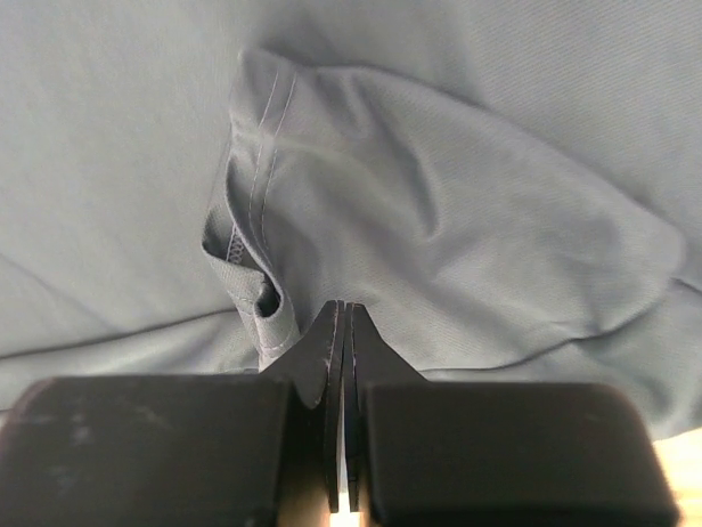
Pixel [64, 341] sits 246 mm from the camera.
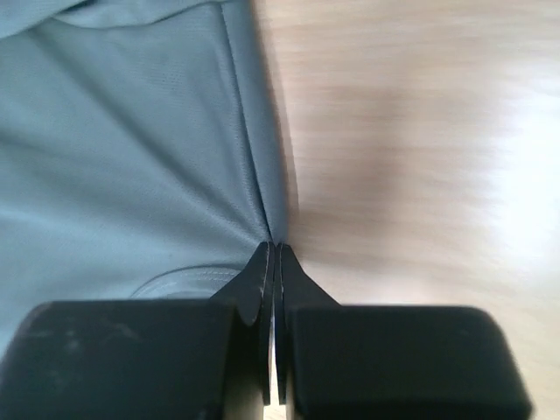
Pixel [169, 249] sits 171 mm from the camera.
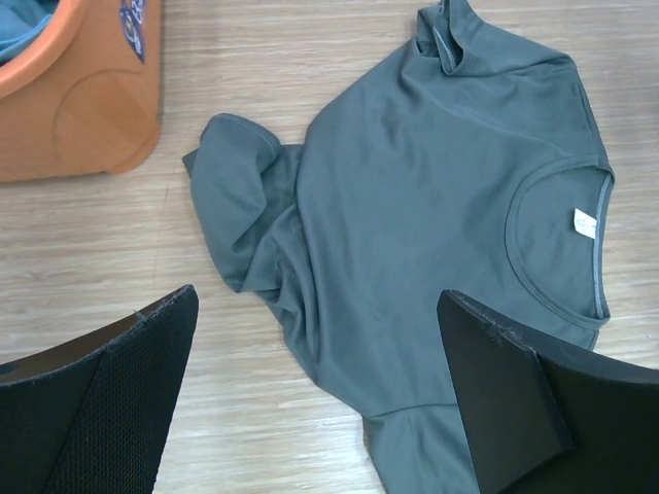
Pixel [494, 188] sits 410 mm from the camera.
